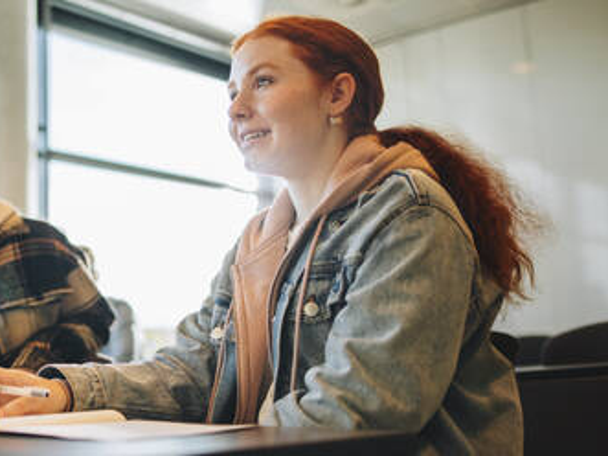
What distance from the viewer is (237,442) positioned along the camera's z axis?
70 cm

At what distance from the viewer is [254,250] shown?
1372 mm

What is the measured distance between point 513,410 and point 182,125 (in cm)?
657

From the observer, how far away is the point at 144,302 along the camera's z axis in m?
6.85

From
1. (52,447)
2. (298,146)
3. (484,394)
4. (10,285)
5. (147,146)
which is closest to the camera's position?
(52,447)

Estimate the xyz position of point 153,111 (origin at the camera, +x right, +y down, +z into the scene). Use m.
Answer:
(-1.26, -0.98, 7.17)

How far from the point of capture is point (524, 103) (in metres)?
7.31

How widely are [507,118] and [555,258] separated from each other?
1.29 m

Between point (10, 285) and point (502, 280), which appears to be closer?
point (502, 280)

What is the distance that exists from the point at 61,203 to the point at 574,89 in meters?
4.20

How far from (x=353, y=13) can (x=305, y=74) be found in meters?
6.31

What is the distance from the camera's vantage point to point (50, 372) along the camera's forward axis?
133 cm

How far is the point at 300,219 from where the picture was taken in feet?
4.53

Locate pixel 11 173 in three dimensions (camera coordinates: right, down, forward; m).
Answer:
(-1.77, -0.33, 5.23)

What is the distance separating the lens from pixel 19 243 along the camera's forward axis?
7.30ft

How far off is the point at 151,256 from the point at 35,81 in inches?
74.1

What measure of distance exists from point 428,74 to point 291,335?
7081mm

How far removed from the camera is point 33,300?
2151mm

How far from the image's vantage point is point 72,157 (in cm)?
636

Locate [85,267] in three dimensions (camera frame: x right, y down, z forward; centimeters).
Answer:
(-60, 11, 235)

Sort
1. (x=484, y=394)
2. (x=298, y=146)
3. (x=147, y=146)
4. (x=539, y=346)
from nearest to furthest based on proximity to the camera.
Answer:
(x=484, y=394), (x=298, y=146), (x=539, y=346), (x=147, y=146)

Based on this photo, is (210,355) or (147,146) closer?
(210,355)

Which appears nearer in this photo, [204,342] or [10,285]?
[204,342]
